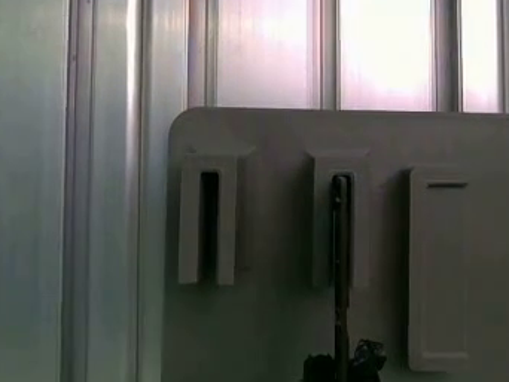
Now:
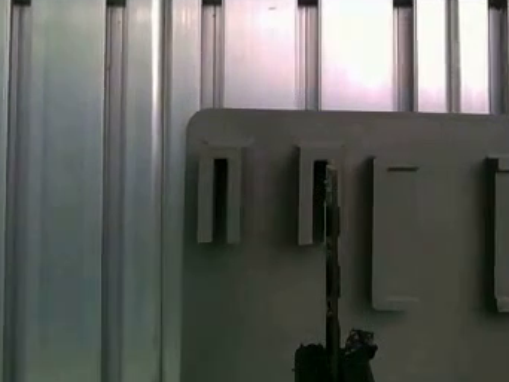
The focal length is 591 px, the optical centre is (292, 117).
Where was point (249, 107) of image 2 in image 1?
[248, 106]
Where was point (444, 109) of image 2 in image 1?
[495, 108]
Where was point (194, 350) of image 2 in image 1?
out of view
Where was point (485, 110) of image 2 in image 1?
out of view
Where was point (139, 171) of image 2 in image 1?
[109, 187]
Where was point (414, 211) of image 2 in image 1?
[463, 241]
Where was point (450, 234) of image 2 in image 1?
[507, 269]
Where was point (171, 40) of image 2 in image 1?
[152, 22]
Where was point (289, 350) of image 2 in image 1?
out of view
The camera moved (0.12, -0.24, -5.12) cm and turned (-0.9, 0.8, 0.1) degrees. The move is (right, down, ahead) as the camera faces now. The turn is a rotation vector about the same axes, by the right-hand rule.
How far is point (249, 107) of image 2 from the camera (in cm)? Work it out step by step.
Match in image 1: (248, 106)
Lens distortion: small
With the camera's turn undone = (248, 106) rotated by (0.9, -0.8, -0.1) degrees = (240, 97)
Parallax in y = 97 - 107 = -10 px
Pixels from centre = 97 - 117 = -20 px
Depth = (focal length * move down - pixels from centre * move ahead) / parallax = (591 * (-0.24) - (-20) * (-5.12)) / (-10) = (-141.84 - 102.4) / (-10) = -244.24 / (-10) = 24.4 cm
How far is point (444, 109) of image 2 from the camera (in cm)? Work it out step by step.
Match in image 1: (495, 108)
Lens distortion: small
With the camera's turn undone = (495, 108) rotated by (0.9, -0.8, -0.1) degrees = (486, 98)
Parallax in x = 486 - 444 = 42 px
Pixels from centre = 486 - 292 = 194 px
Depth = (focal length * move right - pixels from centre * move ahead) / parallax = (591 * 0.12 - 194 * (-5.12)) / 42 = (70.92 - (-993.28)) / 42 = 1064.2 / 42 = 25.3 cm
